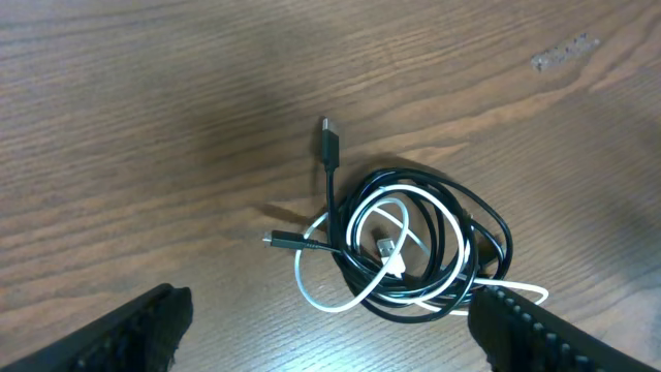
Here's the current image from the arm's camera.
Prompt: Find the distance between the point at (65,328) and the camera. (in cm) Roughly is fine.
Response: approximately 21 cm

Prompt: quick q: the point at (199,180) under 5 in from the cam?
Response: no

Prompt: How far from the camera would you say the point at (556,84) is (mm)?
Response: approximately 307 mm

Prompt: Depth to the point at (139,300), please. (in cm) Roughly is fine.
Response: approximately 8 cm

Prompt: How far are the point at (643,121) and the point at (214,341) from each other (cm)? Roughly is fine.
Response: approximately 42 cm

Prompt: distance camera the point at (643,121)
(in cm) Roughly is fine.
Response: approximately 31 cm

